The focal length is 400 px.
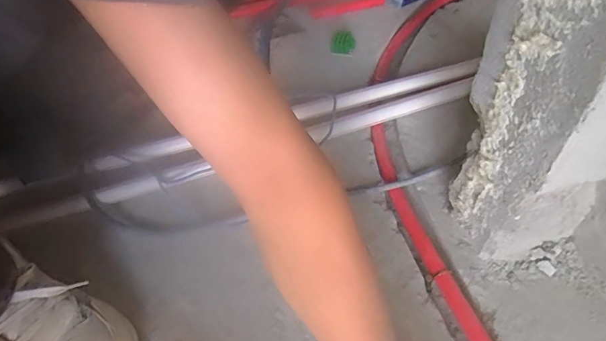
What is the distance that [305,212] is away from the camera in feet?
1.009

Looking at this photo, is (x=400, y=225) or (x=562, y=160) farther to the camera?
(x=400, y=225)

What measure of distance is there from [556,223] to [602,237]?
4.3cm

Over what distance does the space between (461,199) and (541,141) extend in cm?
16.9

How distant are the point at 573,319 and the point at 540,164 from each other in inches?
8.98

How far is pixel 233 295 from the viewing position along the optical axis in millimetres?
486

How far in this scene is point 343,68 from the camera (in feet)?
2.394

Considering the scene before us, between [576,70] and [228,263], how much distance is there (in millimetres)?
413

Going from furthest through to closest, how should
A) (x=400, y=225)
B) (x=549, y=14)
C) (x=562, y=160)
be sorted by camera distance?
(x=400, y=225) > (x=562, y=160) > (x=549, y=14)

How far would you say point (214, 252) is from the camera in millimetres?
522

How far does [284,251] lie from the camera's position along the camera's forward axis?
1.067ft

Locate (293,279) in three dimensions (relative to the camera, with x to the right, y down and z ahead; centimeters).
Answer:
(-0.8, 9.0, 33.1)

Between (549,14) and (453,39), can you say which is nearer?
(549,14)

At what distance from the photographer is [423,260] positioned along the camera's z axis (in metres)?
0.488

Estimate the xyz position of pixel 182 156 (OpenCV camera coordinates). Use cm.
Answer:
(-17.5, -2.0, 59.2)

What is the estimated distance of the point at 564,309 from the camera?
43.7cm

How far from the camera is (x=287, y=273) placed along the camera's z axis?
33.4 cm

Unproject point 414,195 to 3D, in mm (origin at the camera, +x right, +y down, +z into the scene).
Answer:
(153, 34, 550)

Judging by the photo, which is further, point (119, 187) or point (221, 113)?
point (119, 187)

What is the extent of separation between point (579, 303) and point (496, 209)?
0.515ft

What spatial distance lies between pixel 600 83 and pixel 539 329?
296 mm

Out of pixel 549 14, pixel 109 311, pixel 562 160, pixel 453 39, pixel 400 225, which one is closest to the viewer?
pixel 549 14

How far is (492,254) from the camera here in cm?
45.2
